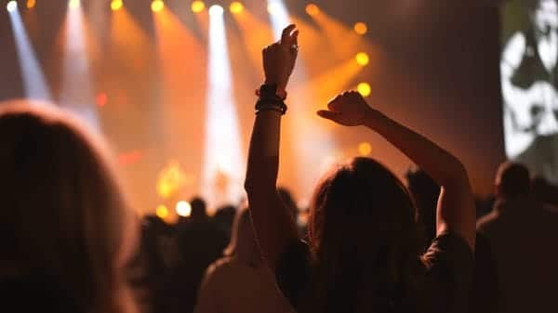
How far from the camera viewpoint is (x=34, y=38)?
1284 cm

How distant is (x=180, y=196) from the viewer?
13.5m

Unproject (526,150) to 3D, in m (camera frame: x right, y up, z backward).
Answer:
(3.68, 0.08, -12.63)

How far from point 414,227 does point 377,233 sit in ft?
0.32

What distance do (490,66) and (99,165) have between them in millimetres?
12501

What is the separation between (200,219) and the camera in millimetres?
6055

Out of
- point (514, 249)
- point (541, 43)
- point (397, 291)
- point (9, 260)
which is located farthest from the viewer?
point (541, 43)

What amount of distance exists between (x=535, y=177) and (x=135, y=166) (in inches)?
350

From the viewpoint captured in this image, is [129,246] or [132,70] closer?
[129,246]

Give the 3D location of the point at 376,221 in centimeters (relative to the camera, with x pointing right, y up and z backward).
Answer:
(21, -14, -184)

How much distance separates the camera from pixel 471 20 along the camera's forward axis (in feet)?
43.8

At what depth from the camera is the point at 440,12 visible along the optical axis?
13.5 metres

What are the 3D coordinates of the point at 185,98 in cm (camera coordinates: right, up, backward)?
(-152, 94, -1388)

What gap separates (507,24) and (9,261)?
12.7m

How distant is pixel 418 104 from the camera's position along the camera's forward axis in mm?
13727

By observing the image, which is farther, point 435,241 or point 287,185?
point 287,185

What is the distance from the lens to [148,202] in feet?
44.5

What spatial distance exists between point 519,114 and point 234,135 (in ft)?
14.8

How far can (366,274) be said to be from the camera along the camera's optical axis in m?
1.83

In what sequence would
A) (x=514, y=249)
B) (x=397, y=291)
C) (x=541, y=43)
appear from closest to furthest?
(x=397, y=291), (x=514, y=249), (x=541, y=43)

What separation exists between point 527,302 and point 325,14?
965 cm

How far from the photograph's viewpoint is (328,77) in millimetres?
13922

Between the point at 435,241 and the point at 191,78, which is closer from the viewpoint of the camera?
the point at 435,241
